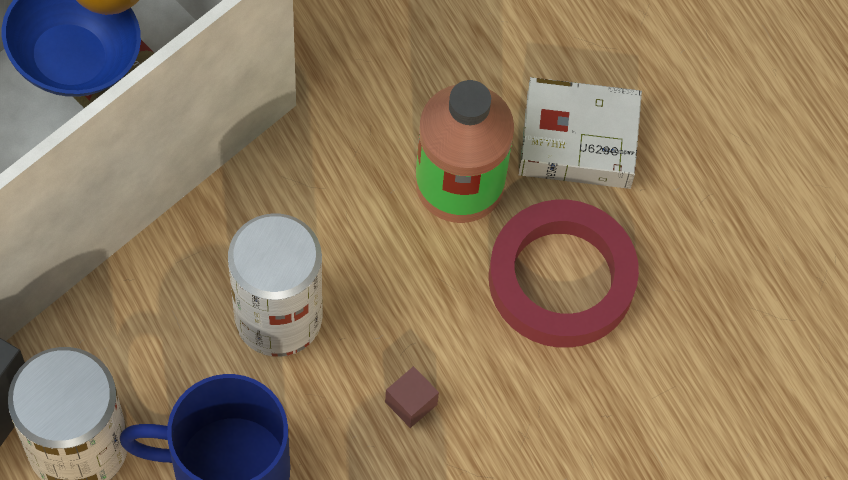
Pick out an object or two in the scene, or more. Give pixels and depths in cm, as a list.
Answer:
- can (276,284): 153.4 cm

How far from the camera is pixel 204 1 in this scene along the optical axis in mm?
1704

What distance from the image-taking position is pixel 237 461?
5.265ft

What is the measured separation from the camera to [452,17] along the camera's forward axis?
5.790ft

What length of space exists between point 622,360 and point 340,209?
246 millimetres

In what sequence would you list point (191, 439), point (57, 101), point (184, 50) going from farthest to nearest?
point (57, 101) > point (191, 439) > point (184, 50)

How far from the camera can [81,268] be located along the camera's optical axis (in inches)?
64.80

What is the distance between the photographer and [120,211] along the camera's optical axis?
1.622 metres

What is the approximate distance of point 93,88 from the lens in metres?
1.589

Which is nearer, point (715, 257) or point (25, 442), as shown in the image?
point (25, 442)

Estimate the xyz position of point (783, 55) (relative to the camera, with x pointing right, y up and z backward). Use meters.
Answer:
(0.289, 0.148, -1.763)

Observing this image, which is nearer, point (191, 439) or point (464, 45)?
point (191, 439)

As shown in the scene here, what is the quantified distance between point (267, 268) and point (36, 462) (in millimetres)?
214

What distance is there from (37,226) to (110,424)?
0.148m

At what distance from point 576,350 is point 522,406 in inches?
2.42

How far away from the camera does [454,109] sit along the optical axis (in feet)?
5.160

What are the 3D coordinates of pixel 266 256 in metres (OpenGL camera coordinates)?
(-0.111, -0.012, -1.543)

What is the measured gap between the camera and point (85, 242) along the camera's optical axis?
1.616 m
